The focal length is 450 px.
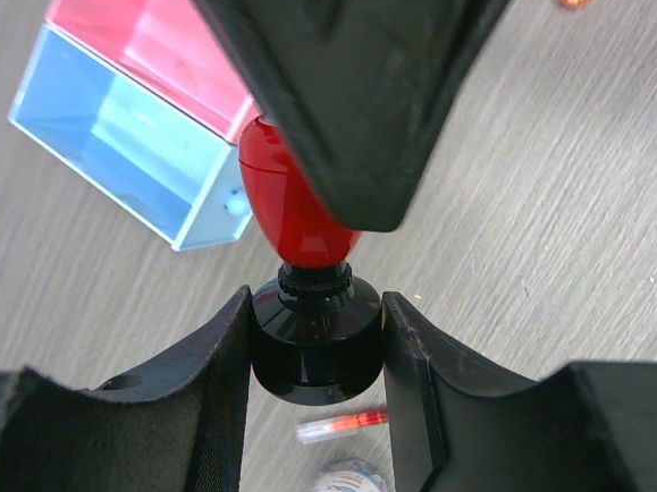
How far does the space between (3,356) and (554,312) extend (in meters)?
0.475

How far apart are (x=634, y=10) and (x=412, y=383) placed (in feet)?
0.982

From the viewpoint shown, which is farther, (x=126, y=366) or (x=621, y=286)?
(x=126, y=366)

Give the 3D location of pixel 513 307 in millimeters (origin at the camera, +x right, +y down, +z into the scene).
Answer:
(123, 41, 294)

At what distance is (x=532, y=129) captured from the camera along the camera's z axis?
0.939ft

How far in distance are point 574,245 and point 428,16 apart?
26.5 centimetres

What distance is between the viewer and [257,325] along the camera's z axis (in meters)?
0.126

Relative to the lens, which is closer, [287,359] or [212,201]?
[287,359]

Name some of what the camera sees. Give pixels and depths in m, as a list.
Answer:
- pink tray (140, 25): 0.359 m
- light blue tray (116, 138): 0.372 m

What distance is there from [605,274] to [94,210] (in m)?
0.394

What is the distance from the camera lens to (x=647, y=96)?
0.877ft

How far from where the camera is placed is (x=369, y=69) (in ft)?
0.210

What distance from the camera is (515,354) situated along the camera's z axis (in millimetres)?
295

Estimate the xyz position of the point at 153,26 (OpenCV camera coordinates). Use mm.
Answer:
(-141, -177, 356)

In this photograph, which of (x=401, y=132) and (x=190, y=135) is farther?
(x=190, y=135)

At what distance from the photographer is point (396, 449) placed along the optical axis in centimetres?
11.4

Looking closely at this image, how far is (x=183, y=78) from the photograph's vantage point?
350 mm

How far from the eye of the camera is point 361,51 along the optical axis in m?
0.062
